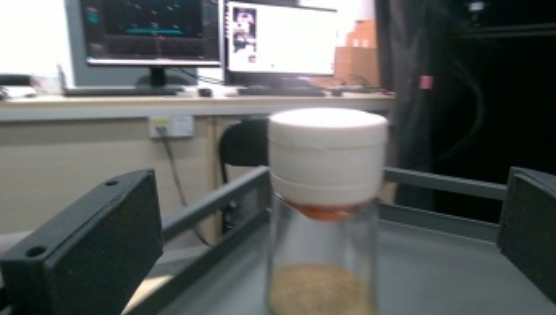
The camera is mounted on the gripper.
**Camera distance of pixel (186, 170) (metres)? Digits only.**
1.53

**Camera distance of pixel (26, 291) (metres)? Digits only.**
0.06

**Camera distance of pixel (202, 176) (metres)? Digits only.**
1.56

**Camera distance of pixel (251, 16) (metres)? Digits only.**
1.79

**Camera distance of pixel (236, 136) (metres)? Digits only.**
1.10

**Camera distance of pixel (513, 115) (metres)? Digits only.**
1.27

